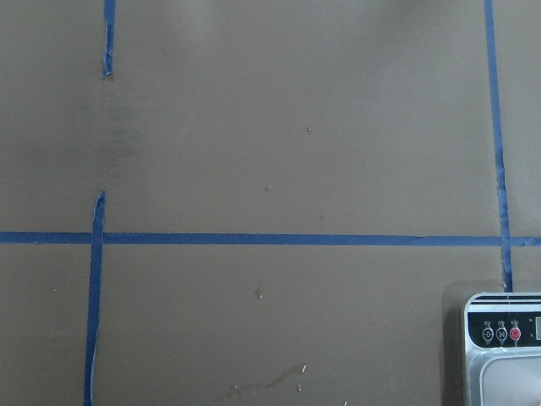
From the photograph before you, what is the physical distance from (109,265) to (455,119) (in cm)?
37.1

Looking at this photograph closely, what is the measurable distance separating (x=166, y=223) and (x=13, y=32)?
0.729 feet

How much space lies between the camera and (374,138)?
1.304 feet

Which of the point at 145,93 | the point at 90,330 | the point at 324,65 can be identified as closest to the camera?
the point at 90,330

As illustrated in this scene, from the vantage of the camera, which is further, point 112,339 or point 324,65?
point 324,65

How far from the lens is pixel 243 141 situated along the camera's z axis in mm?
376

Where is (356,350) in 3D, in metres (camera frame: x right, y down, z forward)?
(0.081, 0.137, 0.372)

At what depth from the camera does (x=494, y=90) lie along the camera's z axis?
0.424 m

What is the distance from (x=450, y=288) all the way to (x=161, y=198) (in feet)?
0.972

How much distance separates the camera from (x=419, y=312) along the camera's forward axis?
0.386m

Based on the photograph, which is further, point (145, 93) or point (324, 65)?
point (324, 65)

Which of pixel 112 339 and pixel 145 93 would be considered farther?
pixel 145 93

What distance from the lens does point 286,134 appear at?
384mm

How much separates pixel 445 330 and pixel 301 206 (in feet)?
0.618

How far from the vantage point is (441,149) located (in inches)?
16.05

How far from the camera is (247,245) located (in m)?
0.367

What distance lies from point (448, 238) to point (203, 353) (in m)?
0.264

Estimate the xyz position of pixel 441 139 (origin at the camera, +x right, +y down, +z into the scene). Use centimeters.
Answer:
(17.8, -6.9, 40.9)

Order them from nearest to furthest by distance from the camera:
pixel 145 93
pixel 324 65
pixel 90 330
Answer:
pixel 90 330, pixel 145 93, pixel 324 65

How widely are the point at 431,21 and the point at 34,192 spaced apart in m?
0.429

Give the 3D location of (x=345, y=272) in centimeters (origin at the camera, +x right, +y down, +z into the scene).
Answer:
(7.2, 6.5, 37.8)

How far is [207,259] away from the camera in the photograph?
36.0 centimetres

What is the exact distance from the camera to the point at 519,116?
42.5 cm
